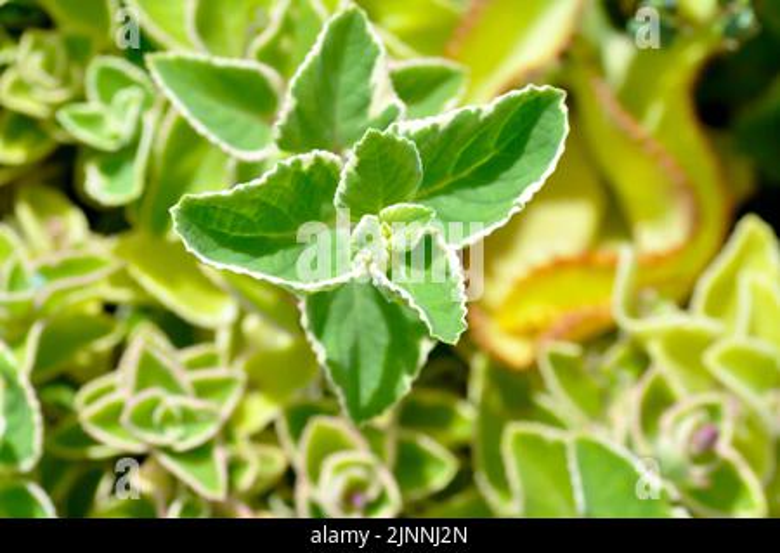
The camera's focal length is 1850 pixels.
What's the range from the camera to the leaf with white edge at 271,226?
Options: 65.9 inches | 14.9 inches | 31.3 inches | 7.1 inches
14.9 inches
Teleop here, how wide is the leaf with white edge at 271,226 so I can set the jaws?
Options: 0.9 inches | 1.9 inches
0.9 inches
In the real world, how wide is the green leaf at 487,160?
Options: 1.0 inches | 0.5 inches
1.0 inches
